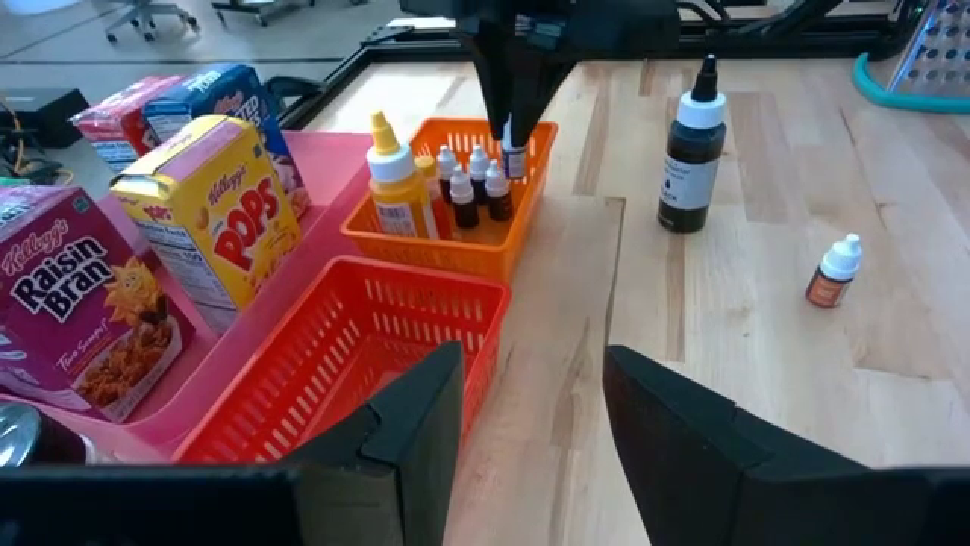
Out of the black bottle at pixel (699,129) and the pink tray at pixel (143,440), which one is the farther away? the black bottle
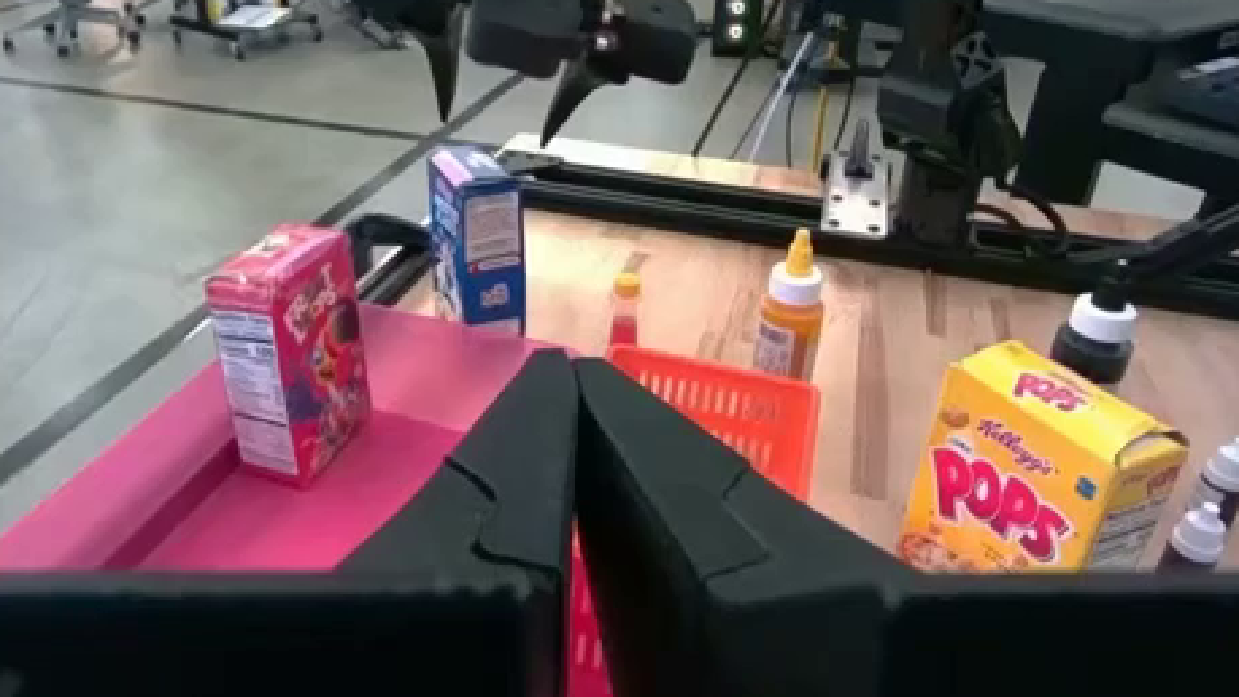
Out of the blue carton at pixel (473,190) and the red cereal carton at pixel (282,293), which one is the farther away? the blue carton
